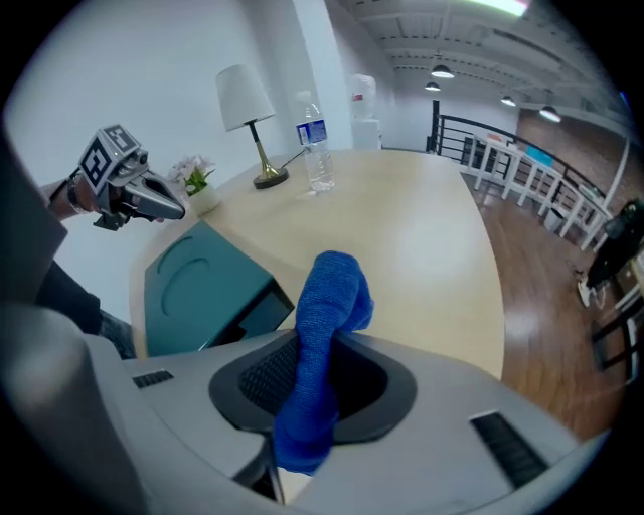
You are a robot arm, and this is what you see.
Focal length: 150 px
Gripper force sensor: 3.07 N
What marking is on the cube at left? Black and white square marker patterns
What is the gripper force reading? 3.07 N
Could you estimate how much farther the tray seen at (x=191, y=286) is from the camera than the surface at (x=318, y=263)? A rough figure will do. 21mm.
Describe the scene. A gripper holds a bunched blue cloth over a light wooden table with a teal box, a lamp, a plastic bottle and a small potted flower. Another handheld gripper is on the left. Behind is a bright room with a wooden floor, hanging lamps and white furniture along a dark railing.
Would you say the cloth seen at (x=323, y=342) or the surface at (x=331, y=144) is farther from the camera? The surface at (x=331, y=144).
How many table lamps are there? One
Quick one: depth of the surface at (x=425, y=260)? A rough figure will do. 182mm.
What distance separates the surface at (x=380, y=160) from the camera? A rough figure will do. 468mm.
